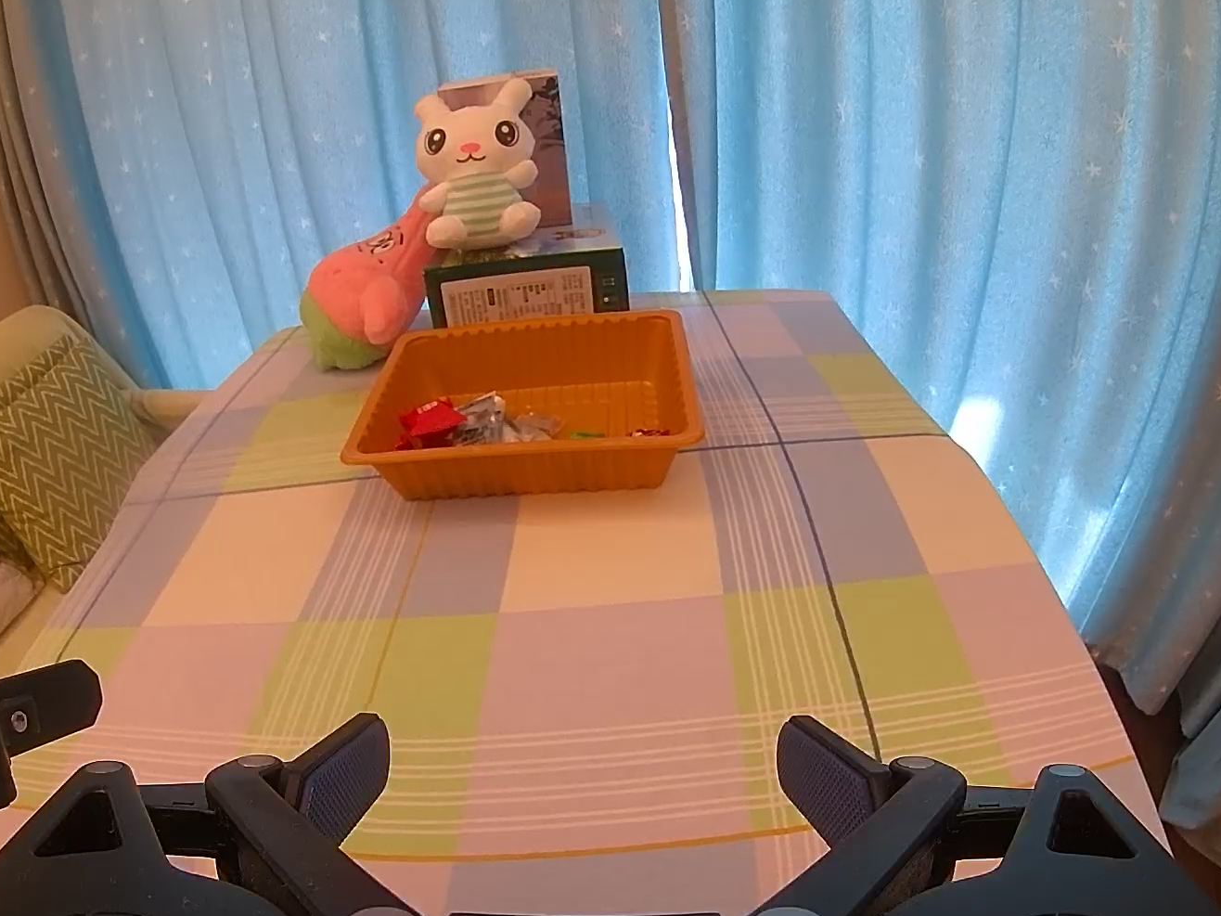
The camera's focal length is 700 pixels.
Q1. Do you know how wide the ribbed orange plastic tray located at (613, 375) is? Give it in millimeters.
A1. Maybe 273 mm.

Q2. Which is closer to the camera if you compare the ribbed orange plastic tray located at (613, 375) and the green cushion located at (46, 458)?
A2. The nearer one is the ribbed orange plastic tray.

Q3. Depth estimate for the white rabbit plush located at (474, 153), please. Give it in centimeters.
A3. Roughly 60.9 cm.

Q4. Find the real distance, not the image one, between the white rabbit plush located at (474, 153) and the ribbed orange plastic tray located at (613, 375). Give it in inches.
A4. Somewhere around 10.7 in.

